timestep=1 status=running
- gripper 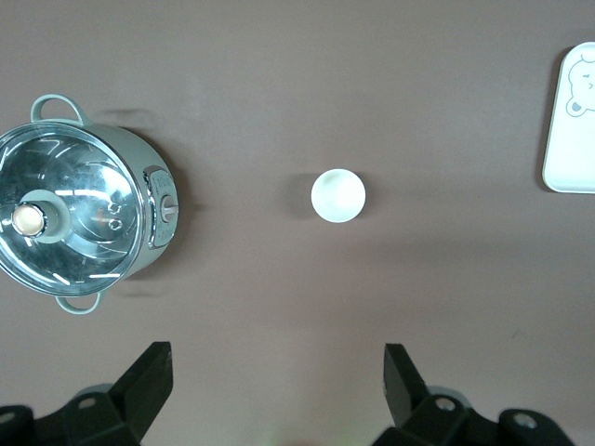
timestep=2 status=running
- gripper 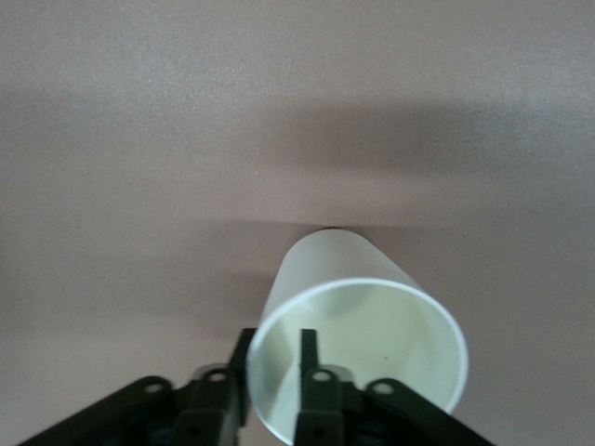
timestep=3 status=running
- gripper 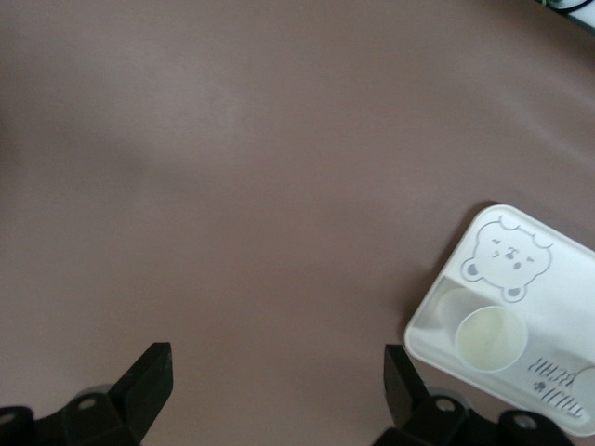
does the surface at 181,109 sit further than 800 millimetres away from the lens Nope.
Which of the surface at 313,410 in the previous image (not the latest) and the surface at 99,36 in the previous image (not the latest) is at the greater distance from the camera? The surface at 99,36 in the previous image (not the latest) sits farther back.
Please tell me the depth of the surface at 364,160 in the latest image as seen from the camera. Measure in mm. Somewhere near 428 millimetres.
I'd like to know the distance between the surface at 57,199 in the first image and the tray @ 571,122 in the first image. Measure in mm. Roughly 745 millimetres in a straight line.
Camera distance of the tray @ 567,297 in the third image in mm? About 456 millimetres.
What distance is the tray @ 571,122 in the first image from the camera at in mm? Looks like 550 millimetres.
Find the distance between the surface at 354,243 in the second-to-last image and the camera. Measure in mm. 167 millimetres or so.
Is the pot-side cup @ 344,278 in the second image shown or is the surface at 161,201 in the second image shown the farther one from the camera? My answer is the surface at 161,201 in the second image shown.
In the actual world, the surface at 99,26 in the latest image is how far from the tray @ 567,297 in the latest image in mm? That's roughly 653 millimetres.
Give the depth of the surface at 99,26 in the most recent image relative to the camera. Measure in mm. Estimated at 403 millimetres.
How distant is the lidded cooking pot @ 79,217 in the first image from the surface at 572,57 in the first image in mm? About 782 millimetres apart.
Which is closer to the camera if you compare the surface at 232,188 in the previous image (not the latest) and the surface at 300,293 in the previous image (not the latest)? The surface at 300,293 in the previous image (not the latest) is closer.
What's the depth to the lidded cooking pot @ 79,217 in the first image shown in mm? 549 millimetres, roughly.
